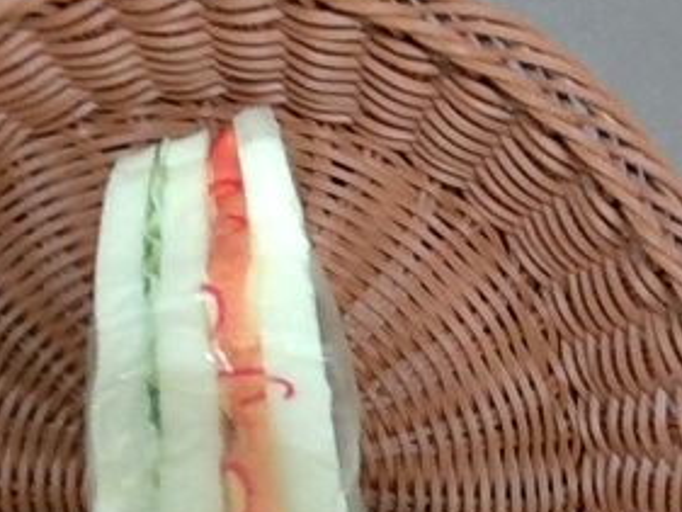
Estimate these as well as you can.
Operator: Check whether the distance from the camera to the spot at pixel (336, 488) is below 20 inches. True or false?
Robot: true
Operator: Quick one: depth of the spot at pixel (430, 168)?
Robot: about 10.6 inches
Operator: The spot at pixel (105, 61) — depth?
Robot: about 9.6 inches
